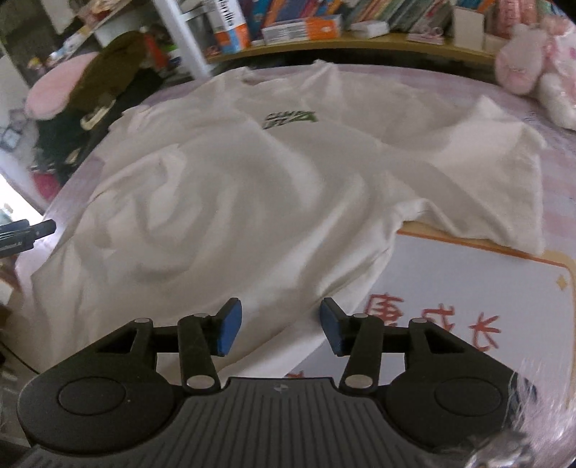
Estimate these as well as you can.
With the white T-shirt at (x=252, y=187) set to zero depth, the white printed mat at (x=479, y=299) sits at -4.4 inches.
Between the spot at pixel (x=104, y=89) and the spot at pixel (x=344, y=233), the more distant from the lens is the spot at pixel (x=104, y=89).
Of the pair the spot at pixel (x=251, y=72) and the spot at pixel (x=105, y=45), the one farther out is the spot at pixel (x=105, y=45).
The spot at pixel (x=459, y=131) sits 8.3 inches from the camera.
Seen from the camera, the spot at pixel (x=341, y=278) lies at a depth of 7.0 inches.
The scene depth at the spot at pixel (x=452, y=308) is 5.8 inches.
